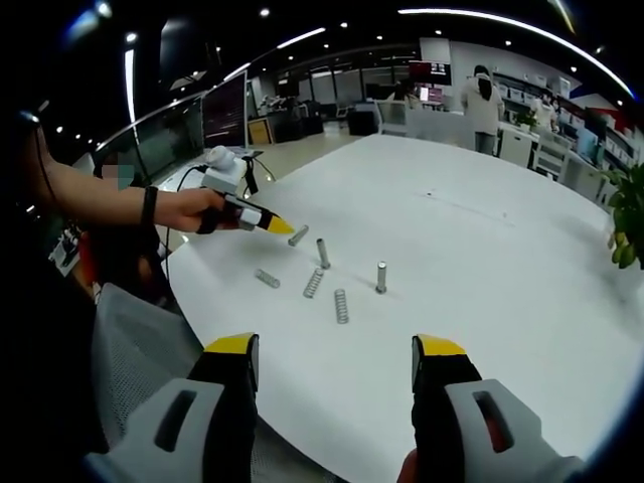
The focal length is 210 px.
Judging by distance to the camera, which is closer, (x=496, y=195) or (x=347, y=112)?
(x=496, y=195)

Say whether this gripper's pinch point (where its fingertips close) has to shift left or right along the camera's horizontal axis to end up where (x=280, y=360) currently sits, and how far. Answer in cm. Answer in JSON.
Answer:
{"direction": "left", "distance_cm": 7.0}

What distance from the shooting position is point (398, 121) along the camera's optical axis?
2.045 metres

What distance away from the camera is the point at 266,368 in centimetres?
24.0

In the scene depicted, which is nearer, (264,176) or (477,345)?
(477,345)

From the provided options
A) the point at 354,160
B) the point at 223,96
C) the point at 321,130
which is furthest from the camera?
the point at 321,130

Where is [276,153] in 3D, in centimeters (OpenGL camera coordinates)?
(-111.4, 191.0, -400.5)

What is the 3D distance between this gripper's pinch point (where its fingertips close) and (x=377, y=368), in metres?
0.144

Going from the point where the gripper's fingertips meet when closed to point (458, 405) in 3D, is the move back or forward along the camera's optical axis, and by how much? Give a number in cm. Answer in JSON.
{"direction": "back", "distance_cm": 8.2}

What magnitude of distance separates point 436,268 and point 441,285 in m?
0.038

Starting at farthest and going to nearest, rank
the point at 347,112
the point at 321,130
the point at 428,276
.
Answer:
the point at 321,130 → the point at 347,112 → the point at 428,276

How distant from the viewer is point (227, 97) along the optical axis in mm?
462

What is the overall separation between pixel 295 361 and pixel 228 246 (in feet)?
1.060

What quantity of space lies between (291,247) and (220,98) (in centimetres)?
54.1

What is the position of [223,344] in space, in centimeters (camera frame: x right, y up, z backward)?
(-5.1, -4.8, -8.6)

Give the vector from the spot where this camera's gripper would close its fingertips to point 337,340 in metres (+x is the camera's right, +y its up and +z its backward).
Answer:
(0.006, -0.064, -0.138)

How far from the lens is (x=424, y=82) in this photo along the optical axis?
2.294 metres

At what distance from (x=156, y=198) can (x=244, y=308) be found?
233mm

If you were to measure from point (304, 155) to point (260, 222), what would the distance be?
3.572m

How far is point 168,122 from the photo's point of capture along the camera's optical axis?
3.651 m

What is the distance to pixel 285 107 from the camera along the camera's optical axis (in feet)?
14.644

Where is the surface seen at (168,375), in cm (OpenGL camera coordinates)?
(-22.8, -18.3, -19.1)

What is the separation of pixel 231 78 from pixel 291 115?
480.8 centimetres

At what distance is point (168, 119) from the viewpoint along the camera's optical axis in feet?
11.856

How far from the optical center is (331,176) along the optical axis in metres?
0.670

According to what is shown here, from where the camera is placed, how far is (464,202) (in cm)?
46.6
